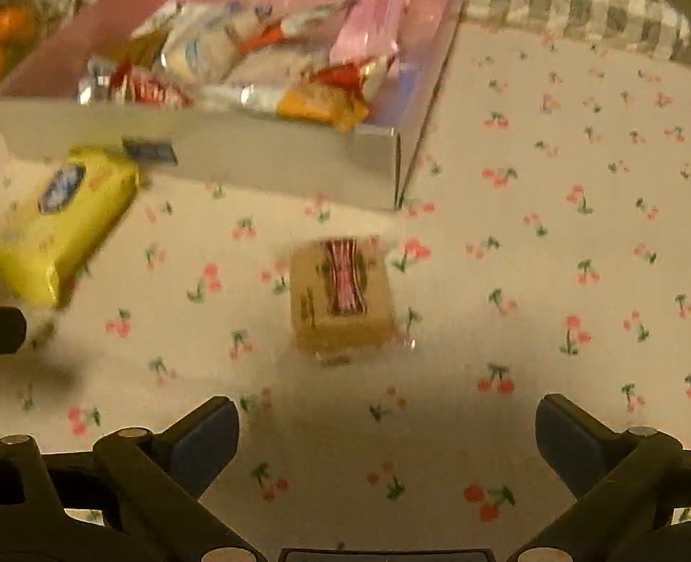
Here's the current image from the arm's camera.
Distance of pixel (338, 390) from the lens, in centimetres? Number only.

19.2

Pixel (457, 372) and pixel (512, 207): distance, in centimetres? Number only.

9.0

What distance is pixel (512, 207) from the camera at, in centimetres? Number only.

24.1

Camera distance of pixel (476, 520), in centimetres? Number only.

16.1

Please report the distance between the lens and pixel (457, 372). Use centimetres. Number only.

19.4

farther from camera: pixel (421, 457) than pixel (448, 71)?

no

Distance between pixel (421, 457) and pixel (338, 390) please
Use centimetres. Number only.

3.8

Please estimate how far pixel (448, 71) lies from pixel (476, 520). Use centimetres. Number only.

25.8

